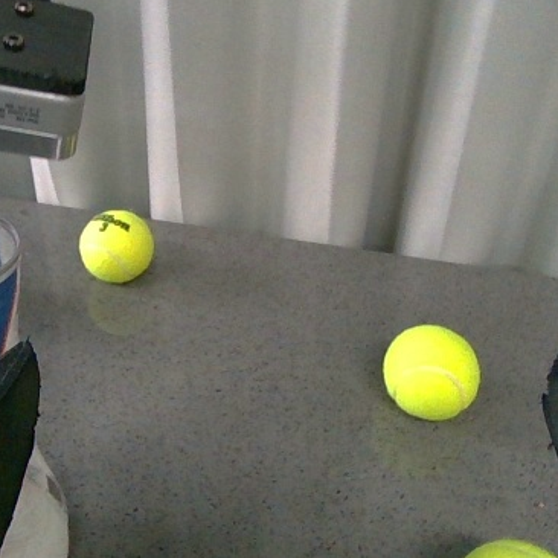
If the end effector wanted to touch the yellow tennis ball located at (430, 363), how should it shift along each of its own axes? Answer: Using the gripper's own axes, the move from the fingertips to the yellow tennis ball located at (430, 363) is 5.1 inches to the right, 8.8 inches down and 9.5 inches forward.
